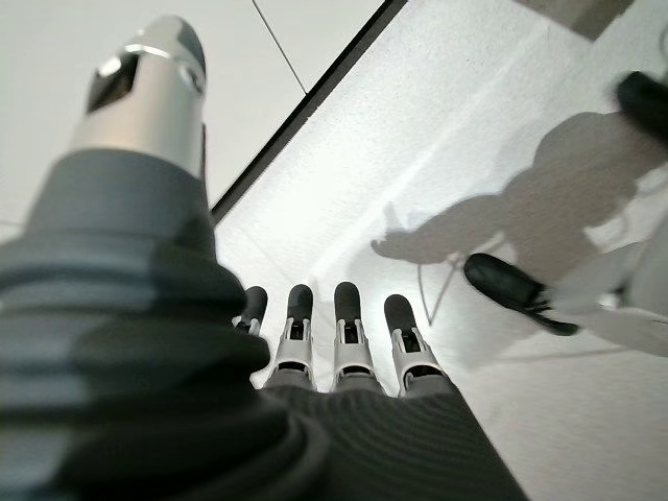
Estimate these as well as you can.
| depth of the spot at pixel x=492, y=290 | 20.2 inches |
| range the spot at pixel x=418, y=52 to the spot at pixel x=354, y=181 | 10.4 inches |
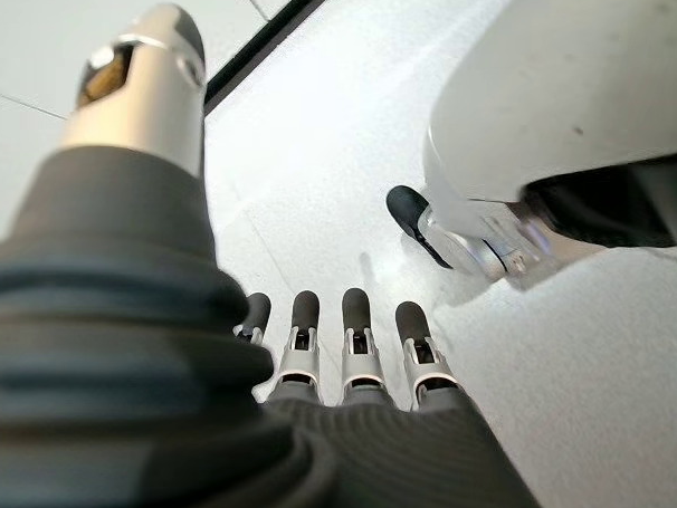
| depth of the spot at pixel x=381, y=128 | 25.9 inches |
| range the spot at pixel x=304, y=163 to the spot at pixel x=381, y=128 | 6.5 inches |
